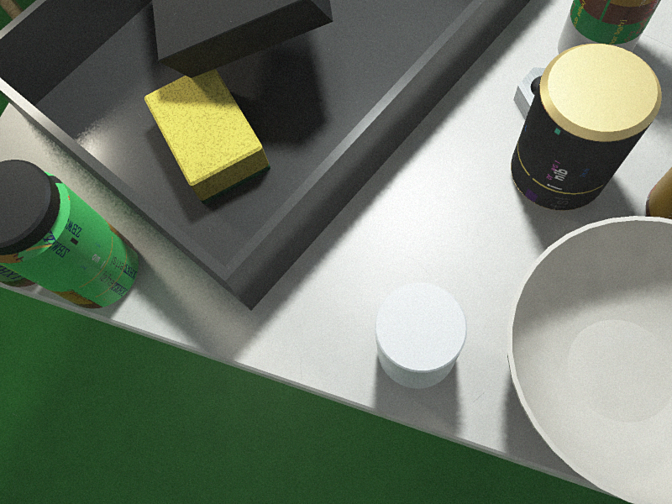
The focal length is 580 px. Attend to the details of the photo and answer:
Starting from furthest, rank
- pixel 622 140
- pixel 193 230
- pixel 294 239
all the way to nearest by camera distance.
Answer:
pixel 193 230, pixel 294 239, pixel 622 140

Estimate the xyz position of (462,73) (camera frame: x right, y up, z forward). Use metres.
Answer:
(0.110, 0.155, 0.507)

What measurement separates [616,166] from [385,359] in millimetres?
208

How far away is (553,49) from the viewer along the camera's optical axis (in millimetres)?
512

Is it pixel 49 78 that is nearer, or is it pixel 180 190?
pixel 180 190

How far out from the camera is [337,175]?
0.42 metres

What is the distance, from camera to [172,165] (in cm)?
50.2

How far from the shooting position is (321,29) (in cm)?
54.0

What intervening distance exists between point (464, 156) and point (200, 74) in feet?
0.75

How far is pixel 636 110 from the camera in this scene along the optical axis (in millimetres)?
359

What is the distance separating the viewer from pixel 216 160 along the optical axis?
0.46m

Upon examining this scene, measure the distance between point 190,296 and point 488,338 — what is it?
231 mm

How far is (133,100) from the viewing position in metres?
0.53

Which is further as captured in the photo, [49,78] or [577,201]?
[49,78]

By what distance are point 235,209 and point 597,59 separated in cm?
28.7

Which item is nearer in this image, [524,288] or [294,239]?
[524,288]

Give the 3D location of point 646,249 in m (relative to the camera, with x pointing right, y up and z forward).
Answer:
(0.213, 0.002, 0.399)

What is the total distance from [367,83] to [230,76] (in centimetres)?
12.5

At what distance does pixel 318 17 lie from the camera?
42.3cm

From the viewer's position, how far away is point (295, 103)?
51.3 cm

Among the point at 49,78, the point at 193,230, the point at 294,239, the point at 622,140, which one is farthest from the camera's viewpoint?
the point at 49,78

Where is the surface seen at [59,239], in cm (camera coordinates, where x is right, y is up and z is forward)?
(-17.3, 0.8, 36.5)

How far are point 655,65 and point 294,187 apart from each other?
12.77 inches
